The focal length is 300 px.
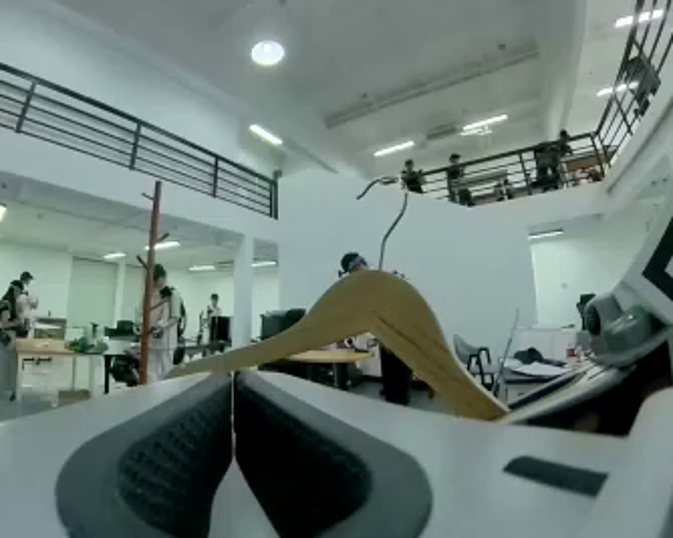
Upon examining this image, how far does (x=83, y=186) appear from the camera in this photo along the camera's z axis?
2.855 meters

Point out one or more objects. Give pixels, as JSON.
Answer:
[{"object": "hanger", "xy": [365, 321]}]

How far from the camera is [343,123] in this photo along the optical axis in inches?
279.28

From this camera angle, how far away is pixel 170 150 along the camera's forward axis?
13.354 ft

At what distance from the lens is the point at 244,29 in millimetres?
4152

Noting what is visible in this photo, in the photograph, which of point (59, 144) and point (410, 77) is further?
point (410, 77)

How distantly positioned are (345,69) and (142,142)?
171.15 inches

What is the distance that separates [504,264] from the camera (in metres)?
5.047

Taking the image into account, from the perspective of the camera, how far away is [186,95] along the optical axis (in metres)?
4.582

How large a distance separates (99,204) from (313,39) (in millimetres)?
4747

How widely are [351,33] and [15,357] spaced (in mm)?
7593

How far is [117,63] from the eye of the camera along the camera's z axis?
331.9 centimetres

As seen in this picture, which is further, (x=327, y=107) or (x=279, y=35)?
(x=327, y=107)

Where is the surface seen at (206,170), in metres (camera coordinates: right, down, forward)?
(-2.250, -1.766, 4.865)

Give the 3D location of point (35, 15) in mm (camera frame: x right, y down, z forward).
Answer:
(-4034, -3701, 1991)

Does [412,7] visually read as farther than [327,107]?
No

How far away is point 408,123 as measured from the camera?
763.9 cm

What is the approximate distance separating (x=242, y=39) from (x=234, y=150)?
2.178 meters
